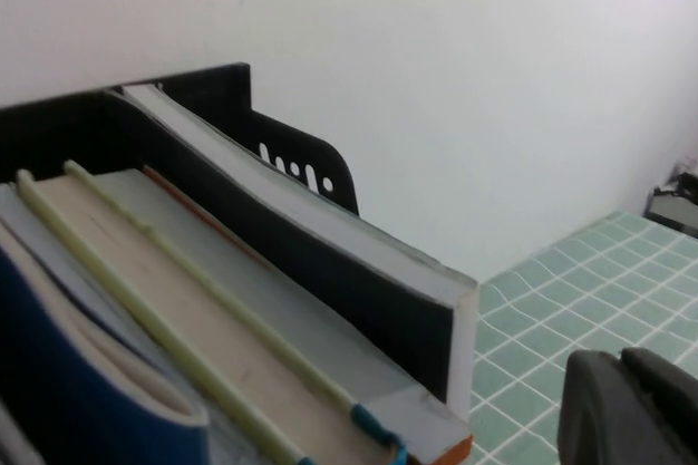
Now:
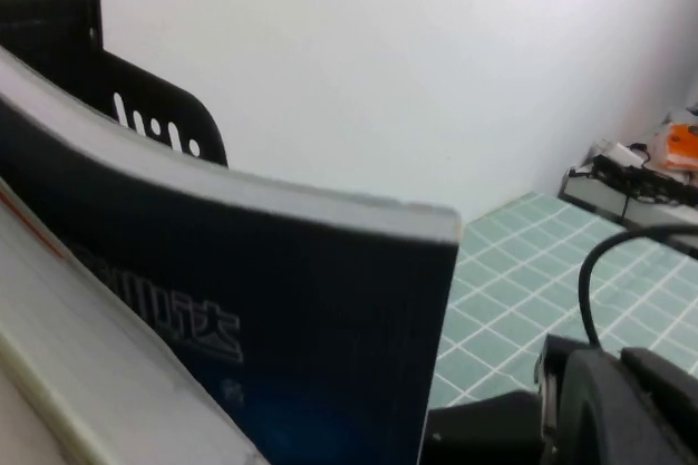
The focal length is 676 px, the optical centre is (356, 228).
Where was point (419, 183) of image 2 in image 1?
[507, 207]
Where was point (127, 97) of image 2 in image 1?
[271, 146]
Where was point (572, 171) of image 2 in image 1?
[657, 189]
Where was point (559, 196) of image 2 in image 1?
[644, 215]
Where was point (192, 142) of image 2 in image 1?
[325, 179]
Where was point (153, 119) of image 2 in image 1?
[292, 163]
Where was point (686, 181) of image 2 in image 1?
out of view
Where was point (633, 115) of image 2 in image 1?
out of view
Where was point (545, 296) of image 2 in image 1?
[633, 311]
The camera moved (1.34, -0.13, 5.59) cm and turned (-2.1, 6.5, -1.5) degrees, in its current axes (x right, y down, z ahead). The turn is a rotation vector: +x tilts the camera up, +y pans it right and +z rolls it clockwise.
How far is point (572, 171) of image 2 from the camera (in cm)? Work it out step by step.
Same point in image 1: (657, 189)
Lens distortion: small
Corrected for the turn = (657, 189) rotated by (2.1, -6.5, 1.5) degrees = (571, 173)
Shift in y = 173 - 171 = 2 px, too small to triangulate
Estimated depth ~ 81.3 cm
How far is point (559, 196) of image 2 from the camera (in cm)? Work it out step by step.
Same point in image 1: (644, 215)
Lens distortion: small
Corrected for the turn = (644, 215) rotated by (2.1, -6.5, 1.5) degrees = (558, 197)
Shift in x = 558 - 559 = -1 px, too small to triangulate
Estimated depth ~ 82.0 cm
